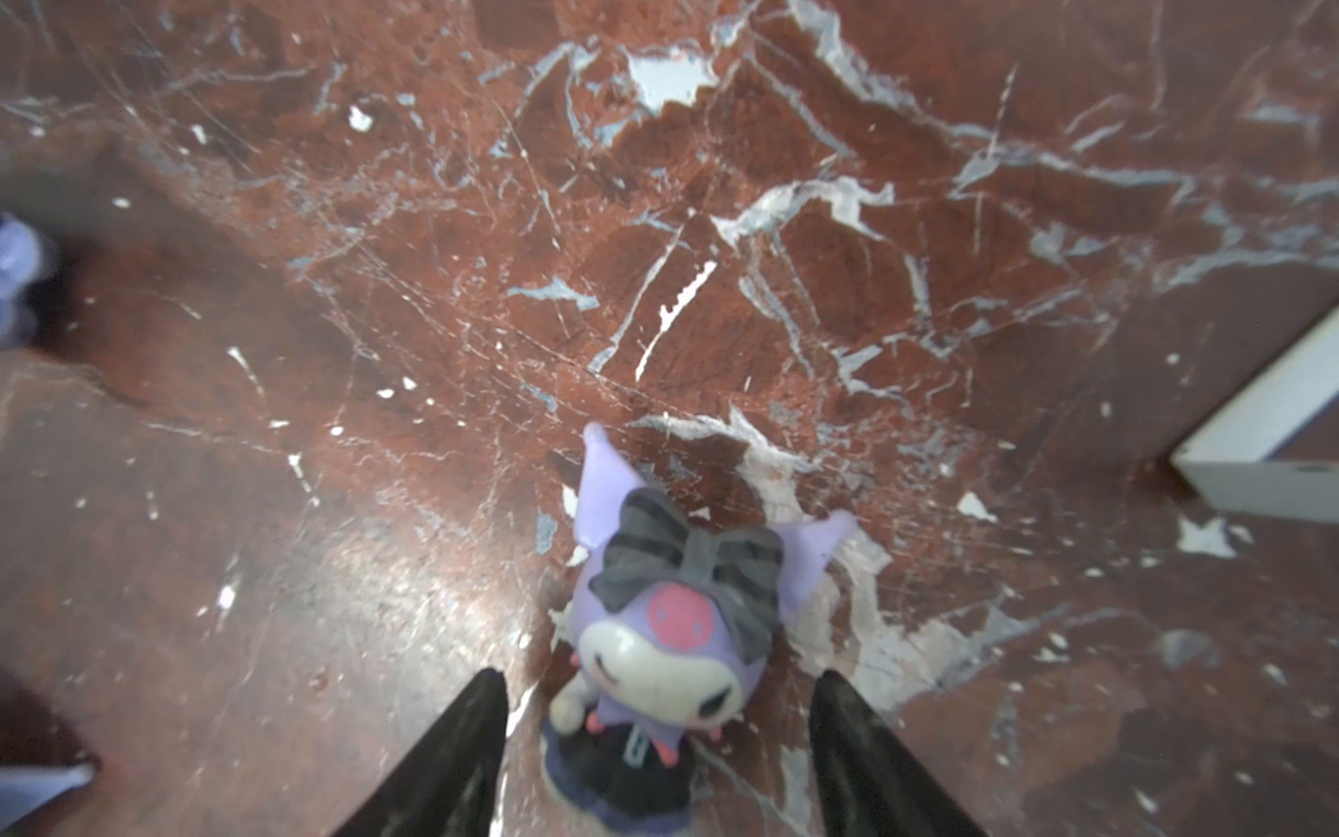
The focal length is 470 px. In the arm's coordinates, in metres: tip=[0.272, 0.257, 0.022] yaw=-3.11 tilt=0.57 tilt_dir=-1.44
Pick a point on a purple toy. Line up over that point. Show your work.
Purple toy: pixel (671, 658)
Going straight down, the gripper lands at: (646, 691)
Offset right in the image ≈ 0.005 m
Offset up in the image ≈ 0.013 m
Image right, in the arm's axes = (cos(yaw), sin(yaw)) = (cos(-3.11), sin(-3.11)) = (-1.000, -0.032)
Image up, in the arm's axes = (-sin(yaw), cos(yaw)) = (0.032, -1.000)
Move = offset right * image right + offset up * image up = 0.005 * (-1.000, -0.032) + 0.013 * (0.032, -1.000) = (-0.005, -0.013) m
Goal = tip + move = (0.272, 0.257) + (-0.005, -0.013) = (0.267, 0.244) m
Length of the move = sqrt((-0.005)^2 + (-0.013)^2) = 0.014 m
Already lined up (within 0.02 m)? 0.014 < 0.02, so yes
